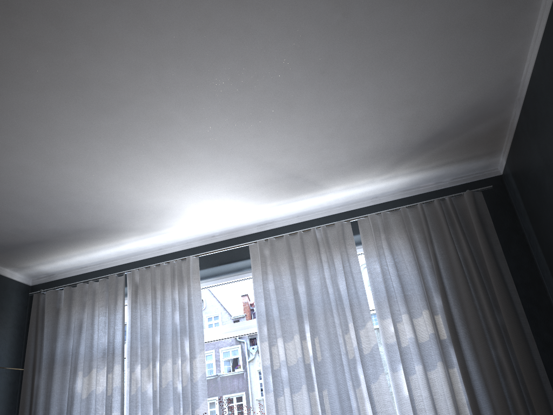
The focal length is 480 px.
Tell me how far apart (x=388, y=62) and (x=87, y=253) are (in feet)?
9.91

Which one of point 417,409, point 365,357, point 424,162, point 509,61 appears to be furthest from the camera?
point 424,162

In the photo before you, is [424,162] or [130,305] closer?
[424,162]

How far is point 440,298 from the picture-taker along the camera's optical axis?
3317 mm

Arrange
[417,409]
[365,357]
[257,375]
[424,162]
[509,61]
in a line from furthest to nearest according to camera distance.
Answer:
1. [257,375]
2. [424,162]
3. [365,357]
4. [417,409]
5. [509,61]

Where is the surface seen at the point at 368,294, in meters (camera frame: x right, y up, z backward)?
(0.74, -0.64, -3.86)

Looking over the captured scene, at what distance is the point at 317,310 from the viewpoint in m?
3.52

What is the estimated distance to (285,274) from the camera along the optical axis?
3709 millimetres

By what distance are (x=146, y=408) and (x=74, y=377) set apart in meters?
0.74

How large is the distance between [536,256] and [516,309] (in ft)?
1.57

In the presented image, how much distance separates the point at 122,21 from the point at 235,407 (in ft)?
9.59

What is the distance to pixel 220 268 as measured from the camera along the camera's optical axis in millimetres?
4149

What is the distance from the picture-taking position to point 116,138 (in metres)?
2.83

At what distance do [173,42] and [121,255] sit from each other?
256 centimetres

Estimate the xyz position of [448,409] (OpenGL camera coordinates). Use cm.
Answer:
(109, -123, -302)

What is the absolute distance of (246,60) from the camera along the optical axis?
2.41 metres

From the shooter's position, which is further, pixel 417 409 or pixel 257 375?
pixel 257 375

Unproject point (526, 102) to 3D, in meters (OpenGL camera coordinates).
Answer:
(1.50, 0.68, -2.88)

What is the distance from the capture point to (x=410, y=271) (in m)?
3.45

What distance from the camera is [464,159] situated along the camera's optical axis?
3.56 m

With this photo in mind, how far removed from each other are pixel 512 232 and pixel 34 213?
3502mm

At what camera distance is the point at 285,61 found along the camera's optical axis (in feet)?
8.03

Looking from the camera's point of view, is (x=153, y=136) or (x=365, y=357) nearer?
(x=153, y=136)
